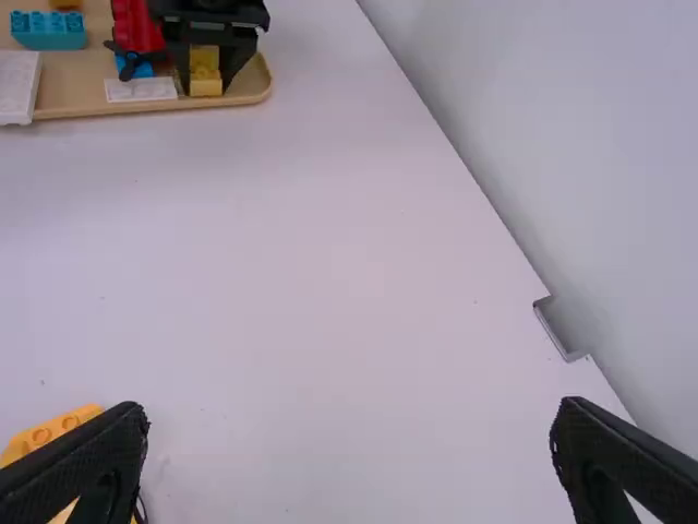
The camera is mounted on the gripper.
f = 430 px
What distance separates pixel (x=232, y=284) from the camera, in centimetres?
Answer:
Around 36 cm.
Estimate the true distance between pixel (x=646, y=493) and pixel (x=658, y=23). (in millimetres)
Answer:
Around 376 mm.
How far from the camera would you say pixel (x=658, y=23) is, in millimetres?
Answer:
Around 315 mm.
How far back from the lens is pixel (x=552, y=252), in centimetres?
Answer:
Around 45 cm.
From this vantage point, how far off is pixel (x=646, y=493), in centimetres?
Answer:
Around 7 cm.
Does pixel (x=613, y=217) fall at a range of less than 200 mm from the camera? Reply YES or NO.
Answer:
NO.
